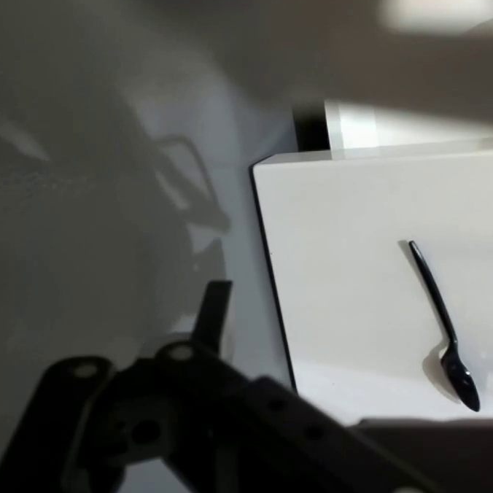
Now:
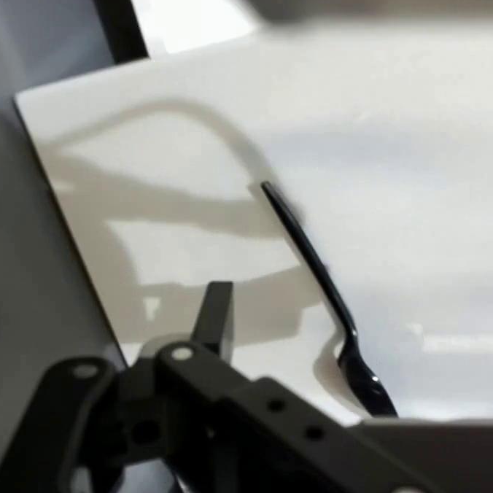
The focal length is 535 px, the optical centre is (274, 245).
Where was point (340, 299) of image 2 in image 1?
[448, 318]
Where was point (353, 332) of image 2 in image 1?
[454, 341]
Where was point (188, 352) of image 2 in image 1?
on the gripper
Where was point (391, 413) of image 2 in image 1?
[474, 398]
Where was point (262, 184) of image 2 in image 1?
[410, 242]
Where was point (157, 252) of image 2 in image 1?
[327, 275]
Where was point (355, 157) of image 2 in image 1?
[472, 234]
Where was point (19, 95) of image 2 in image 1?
[255, 169]
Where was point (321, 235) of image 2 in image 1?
[442, 278]
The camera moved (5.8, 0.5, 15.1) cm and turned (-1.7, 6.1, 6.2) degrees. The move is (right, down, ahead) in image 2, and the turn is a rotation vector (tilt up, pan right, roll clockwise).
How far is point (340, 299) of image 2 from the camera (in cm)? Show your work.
Same point in image 1: (448, 318)
Lens distortion: small
Corrected for the turn = (448, 318) rotated by (1.7, -6.1, -6.2) degrees = (392, 284)
Parallax in x = 392 - 340 = 52 px
Pixels from centre = 392 - 274 = 118 px
Depth = (focal length × move right - pixels from centre × move ahead) / parallax = (535 × 5.8 - 118 × 15.1) / 52 = (3103 - 1781.8) / 52 = 1321.2 / 52 = 25.4 cm
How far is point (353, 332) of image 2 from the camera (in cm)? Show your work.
Same point in image 1: (454, 341)
Lens distortion: small
Corrected for the turn = (454, 341) rotated by (1.7, -6.1, -6.2) degrees = (400, 306)
Parallax in x = 400 - 353 = 47 px
Pixels from centre = 400 - 274 = 126 px
Depth = (focal length × move right - pixels from centre × move ahead) / parallax = (535 × 5.8 - 126 × 15.1) / 47 = (3103 - 1902.6) / 47 = 1200.4 / 47 = 25.5 cm
